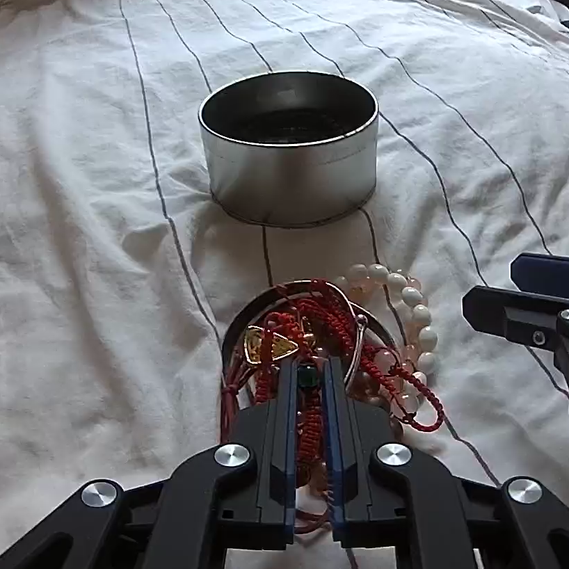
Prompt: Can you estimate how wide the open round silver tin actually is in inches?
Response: about 3.5 in

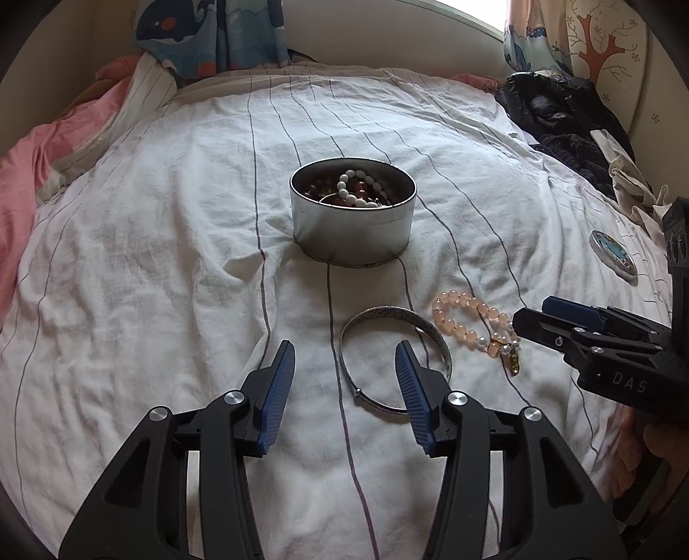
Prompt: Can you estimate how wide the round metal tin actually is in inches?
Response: about 3.4 in

